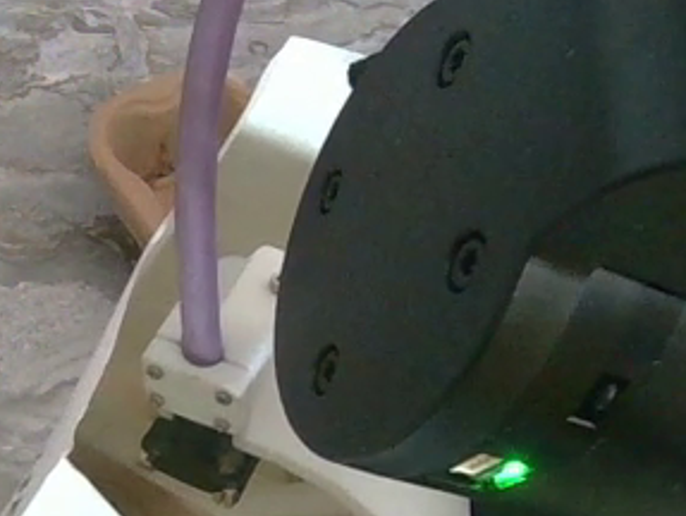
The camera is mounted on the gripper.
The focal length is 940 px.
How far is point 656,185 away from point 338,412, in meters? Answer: Straight line: 0.045 m.
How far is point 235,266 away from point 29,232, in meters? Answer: Straight line: 0.270 m.
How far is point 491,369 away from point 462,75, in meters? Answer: Straight line: 0.035 m.
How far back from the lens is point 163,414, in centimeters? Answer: Looks like 19.2 cm.
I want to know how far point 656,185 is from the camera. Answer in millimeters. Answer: Depth: 81 mm.
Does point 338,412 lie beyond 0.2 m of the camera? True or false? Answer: false
